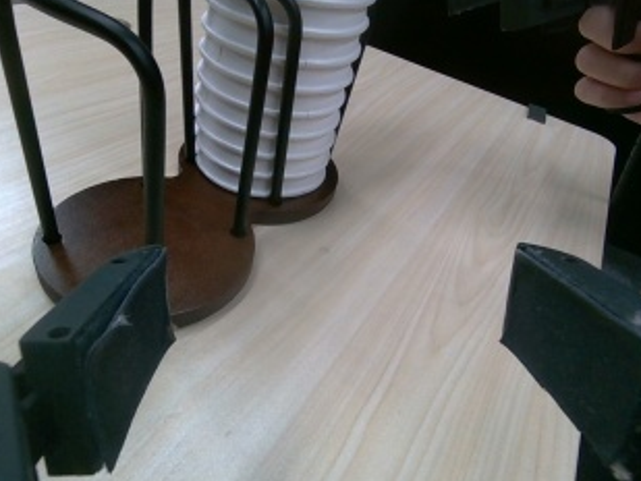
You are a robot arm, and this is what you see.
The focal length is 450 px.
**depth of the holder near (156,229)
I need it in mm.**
About 160 millimeters.

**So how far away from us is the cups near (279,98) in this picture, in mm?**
About 229 millimeters.

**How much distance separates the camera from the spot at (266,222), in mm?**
About 269 millimeters.

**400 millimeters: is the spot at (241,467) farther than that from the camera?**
No.

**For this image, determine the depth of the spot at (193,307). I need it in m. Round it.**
About 0.20 meters.

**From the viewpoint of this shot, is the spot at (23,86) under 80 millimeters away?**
No.

